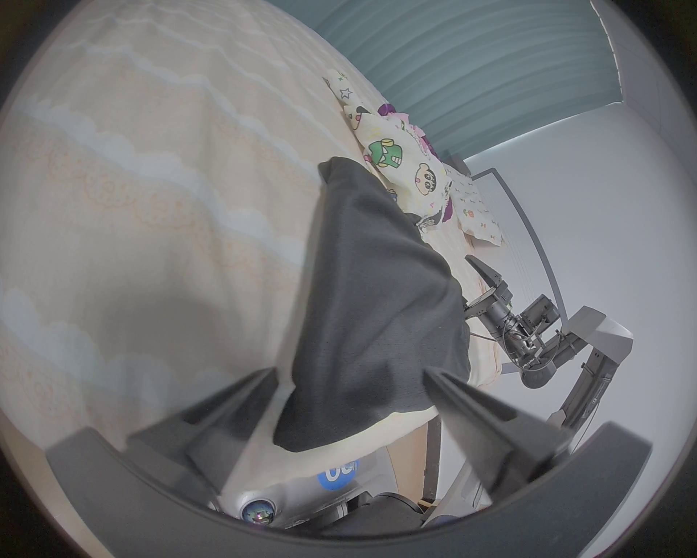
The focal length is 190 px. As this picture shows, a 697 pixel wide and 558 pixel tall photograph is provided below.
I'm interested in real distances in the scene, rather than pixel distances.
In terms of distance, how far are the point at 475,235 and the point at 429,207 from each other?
966 mm

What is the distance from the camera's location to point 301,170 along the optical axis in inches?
4.95

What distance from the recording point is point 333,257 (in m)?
0.10

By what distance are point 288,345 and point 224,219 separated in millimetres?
67

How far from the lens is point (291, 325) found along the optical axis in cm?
8.8

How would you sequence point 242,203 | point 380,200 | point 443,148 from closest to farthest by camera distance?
point 242,203 → point 380,200 → point 443,148

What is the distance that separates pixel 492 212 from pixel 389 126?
4.427 feet

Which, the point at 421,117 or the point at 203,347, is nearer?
the point at 203,347

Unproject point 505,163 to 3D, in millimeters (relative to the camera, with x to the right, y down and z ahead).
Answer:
(1303, -957, 1119)

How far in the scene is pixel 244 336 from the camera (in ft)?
0.23

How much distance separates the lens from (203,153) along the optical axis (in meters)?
0.07

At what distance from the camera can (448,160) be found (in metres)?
1.42

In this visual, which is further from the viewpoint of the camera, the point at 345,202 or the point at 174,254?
the point at 345,202

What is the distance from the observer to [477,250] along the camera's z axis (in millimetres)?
1110

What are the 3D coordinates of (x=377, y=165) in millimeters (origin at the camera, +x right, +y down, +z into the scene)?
(38, -147, 220)

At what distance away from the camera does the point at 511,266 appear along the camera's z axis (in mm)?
926

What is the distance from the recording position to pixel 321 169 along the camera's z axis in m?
0.14

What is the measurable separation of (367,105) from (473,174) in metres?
1.61

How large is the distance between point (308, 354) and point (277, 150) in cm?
13.2

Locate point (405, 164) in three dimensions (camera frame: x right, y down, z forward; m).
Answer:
(0.076, -0.152, 0.220)

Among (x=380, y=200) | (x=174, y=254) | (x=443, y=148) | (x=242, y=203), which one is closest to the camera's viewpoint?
(x=174, y=254)

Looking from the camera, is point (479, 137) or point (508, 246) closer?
point (508, 246)

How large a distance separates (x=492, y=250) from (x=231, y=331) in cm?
140.1
